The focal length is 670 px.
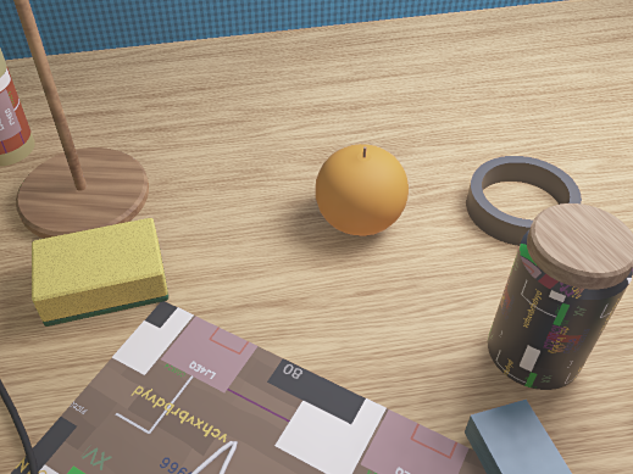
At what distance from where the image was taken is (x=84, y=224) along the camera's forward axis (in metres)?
0.59

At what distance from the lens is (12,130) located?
2.128 feet

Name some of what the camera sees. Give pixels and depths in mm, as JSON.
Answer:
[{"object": "sponge", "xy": [96, 272], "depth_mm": 523}, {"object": "jar", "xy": [561, 294], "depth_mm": 422}]

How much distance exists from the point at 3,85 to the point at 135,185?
0.520 feet

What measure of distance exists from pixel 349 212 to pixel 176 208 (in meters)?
0.17

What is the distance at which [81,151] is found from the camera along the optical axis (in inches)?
26.07

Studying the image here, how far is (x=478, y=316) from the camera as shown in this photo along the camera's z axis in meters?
0.55

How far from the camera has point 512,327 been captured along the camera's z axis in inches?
18.55

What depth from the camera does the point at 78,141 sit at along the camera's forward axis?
0.69 m

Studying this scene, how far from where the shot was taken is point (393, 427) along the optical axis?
477 millimetres

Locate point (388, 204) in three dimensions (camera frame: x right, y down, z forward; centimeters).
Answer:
(5.9, -2.7, 56.1)

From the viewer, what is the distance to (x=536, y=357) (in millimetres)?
471

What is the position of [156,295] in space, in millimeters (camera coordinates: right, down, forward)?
(-131, 48, 540)
